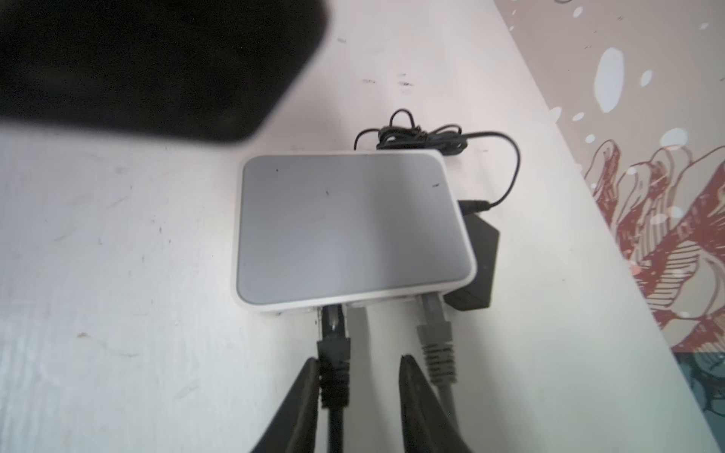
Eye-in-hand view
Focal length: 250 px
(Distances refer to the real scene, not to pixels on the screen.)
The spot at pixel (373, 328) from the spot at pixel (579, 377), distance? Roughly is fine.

~16 cm

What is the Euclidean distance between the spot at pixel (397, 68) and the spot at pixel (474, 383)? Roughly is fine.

~23 cm

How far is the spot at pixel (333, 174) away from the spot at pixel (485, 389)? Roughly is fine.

~14 cm

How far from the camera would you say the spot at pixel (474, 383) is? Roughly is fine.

~15 cm

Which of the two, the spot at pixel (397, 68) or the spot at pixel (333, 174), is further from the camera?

the spot at pixel (397, 68)

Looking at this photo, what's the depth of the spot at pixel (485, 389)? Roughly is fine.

~15 cm

